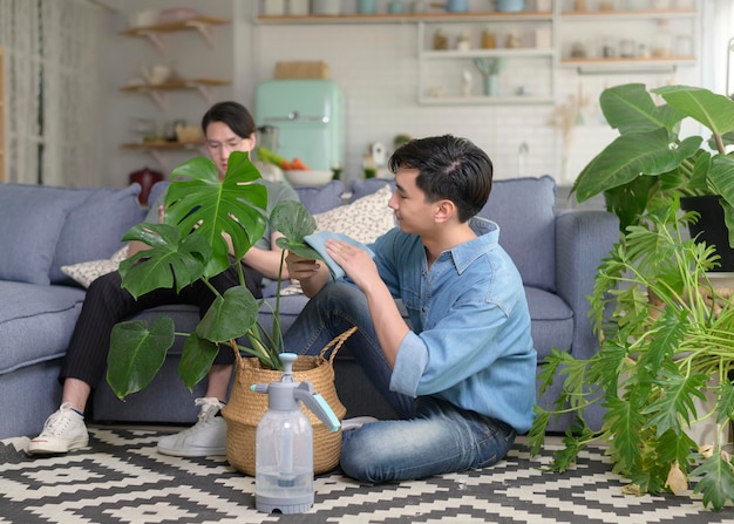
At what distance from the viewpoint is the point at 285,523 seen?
2.21 metres

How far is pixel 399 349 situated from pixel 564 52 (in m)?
5.89

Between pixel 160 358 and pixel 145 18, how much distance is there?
5976mm

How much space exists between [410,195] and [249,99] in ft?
18.7

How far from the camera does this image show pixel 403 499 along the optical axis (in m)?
2.42

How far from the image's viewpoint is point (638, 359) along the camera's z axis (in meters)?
2.87

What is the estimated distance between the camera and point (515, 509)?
2.35 metres

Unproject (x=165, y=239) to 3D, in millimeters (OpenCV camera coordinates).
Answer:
(-513, -57, 2512)

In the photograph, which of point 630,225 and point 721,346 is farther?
point 630,225

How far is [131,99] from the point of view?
832 centimetres

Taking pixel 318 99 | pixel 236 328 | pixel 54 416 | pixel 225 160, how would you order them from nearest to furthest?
pixel 236 328 → pixel 54 416 → pixel 225 160 → pixel 318 99

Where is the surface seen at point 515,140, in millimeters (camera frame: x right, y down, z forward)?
(1189, -977, 7891)

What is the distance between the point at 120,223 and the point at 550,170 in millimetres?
4741

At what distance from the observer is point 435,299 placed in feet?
8.86

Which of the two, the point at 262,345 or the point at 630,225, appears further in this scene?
the point at 630,225

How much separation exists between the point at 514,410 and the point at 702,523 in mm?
613

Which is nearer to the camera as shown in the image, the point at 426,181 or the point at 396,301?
the point at 426,181

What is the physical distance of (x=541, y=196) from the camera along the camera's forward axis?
3721 mm

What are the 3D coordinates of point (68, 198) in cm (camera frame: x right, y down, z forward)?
(-119, -25, 393)

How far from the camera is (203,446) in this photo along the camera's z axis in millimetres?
2834

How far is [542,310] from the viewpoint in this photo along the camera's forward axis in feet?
10.5

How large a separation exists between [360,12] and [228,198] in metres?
5.66

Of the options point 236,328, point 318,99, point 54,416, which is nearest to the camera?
point 236,328
